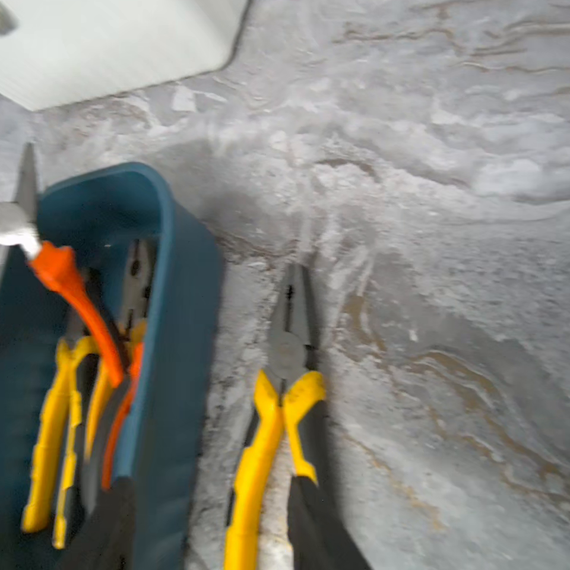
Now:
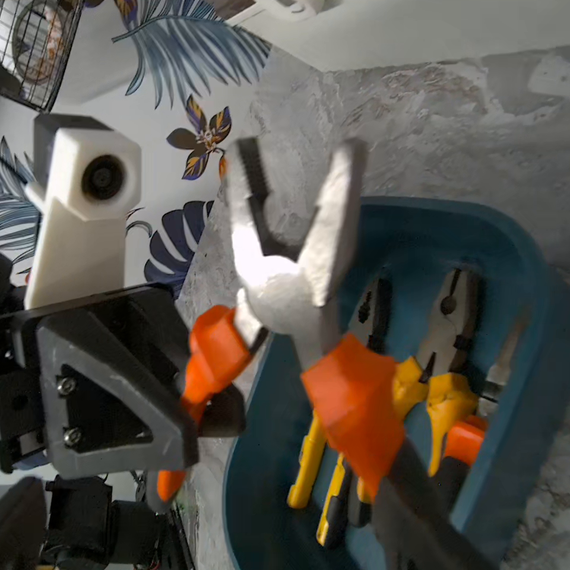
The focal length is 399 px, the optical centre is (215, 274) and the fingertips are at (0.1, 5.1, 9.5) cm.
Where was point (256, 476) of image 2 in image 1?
out of view
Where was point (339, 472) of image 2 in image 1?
[70, 458]
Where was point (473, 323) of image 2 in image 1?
[151, 274]
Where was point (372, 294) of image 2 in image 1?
[88, 283]
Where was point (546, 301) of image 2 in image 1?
[170, 217]
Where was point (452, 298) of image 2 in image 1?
[137, 261]
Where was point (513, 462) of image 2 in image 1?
[178, 355]
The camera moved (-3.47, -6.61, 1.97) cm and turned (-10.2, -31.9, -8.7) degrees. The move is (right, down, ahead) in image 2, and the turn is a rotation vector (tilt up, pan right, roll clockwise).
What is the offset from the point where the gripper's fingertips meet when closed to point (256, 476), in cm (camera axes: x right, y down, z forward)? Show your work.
In image 1: out of view, so can't triangulate
Estimated depth ~ 31.5 cm
Right of the camera ~ 3.3 cm
Down from the camera ~ 14.9 cm
Offset = (right, down, depth) - fingertips = (3.3, 14.9, 31.5) - (0.1, 5.1, 9.5) = (3.2, 9.8, 22.0) cm
Would the fingertips close on that exact spot? no
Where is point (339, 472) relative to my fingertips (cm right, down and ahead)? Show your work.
In image 1: (70, 458)
Lens distortion: small
Corrected for the turn = (70, 458) rotated by (10.2, 31.9, 8.7) degrees = (282, 365)
Disparity in y = 365 - 472 = -107 px
Pixels from centre = 365 - 274 = 91 px
Depth = (focal length * move down - pixels from centre * move ahead) / disparity = (399 * (-6.61) - 91 * 1.97) / (-107) = (-2637.39 - 179.27) / (-107) = -2816.66 / (-107) = 26.3 cm
Right of the camera ~ 8.3 cm
Down from the camera ~ 12.2 cm
Offset = (right, down, depth) - fingertips = (8.3, 12.2, 26.3) - (0.1, 5.1, 9.5) = (8.2, 7.1, 16.8) cm
Would the fingertips close on that exact spot? no
